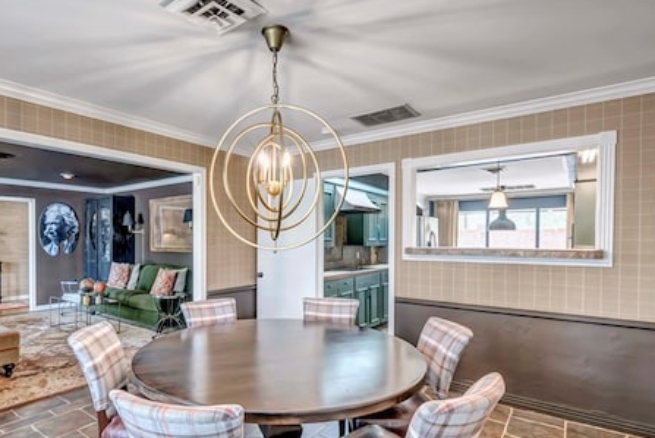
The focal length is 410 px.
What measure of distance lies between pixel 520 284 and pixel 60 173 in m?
6.70

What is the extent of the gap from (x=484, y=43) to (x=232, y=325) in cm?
231

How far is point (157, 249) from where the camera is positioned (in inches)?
269

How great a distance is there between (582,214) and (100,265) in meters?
7.67

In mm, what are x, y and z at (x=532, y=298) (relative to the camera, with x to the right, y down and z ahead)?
(1639, 662, 3539)

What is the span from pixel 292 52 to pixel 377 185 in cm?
468

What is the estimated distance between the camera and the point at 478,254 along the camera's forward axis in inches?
148

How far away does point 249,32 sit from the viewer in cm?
220

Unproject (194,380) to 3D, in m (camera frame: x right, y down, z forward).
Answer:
(-0.58, 0.70, 1.66)

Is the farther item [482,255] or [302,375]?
[482,255]

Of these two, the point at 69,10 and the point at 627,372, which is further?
the point at 627,372

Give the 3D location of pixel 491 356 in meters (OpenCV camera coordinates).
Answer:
(1.38, 1.20, 3.64)

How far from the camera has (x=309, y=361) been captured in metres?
1.98

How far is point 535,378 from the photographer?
346 cm

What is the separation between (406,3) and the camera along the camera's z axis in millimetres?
2031

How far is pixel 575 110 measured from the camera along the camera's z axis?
11.3ft

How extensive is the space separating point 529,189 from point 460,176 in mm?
2447

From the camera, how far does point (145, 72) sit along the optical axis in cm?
263

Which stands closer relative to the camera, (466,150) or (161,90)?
(161,90)

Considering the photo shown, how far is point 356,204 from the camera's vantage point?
5.91m

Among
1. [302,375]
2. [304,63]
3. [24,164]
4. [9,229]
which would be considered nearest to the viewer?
[302,375]

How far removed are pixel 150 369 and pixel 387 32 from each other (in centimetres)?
210

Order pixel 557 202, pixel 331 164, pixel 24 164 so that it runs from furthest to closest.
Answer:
pixel 557 202 > pixel 24 164 > pixel 331 164
